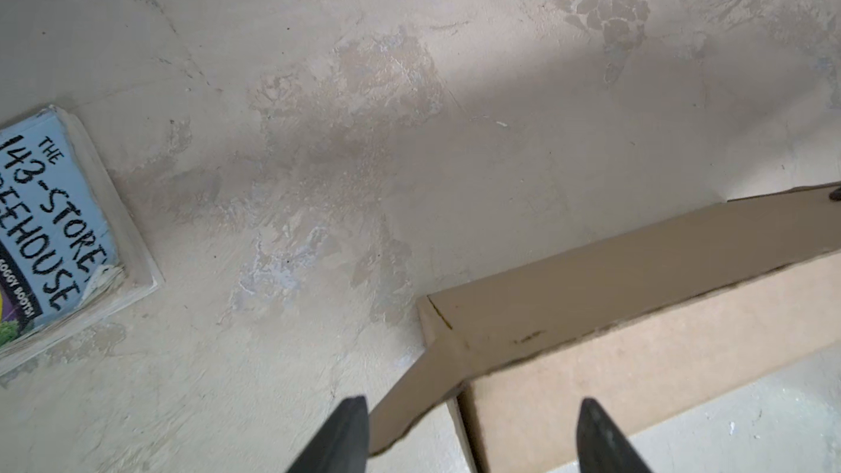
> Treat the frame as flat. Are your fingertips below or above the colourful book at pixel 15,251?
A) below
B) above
A) below
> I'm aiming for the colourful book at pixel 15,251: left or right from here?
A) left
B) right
A) left
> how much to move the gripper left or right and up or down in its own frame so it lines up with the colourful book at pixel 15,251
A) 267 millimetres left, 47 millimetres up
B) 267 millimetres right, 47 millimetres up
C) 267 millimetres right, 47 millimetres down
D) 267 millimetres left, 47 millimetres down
D) 267 millimetres left, 47 millimetres down
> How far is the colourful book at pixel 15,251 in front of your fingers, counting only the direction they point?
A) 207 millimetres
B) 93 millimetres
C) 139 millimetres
C) 139 millimetres
